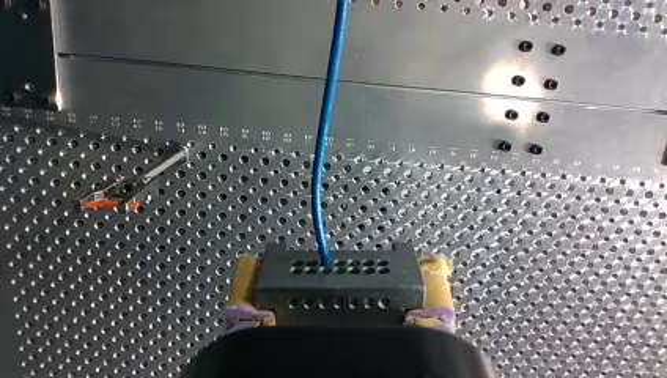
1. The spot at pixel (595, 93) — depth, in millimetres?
439 mm
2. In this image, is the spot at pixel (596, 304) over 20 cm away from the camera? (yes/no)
Yes
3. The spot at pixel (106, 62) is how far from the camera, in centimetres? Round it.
43 cm
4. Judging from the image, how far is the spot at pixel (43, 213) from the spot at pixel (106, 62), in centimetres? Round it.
16 cm
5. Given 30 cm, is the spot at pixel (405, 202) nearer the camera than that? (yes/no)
No
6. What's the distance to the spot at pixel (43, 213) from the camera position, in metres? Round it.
0.47 m
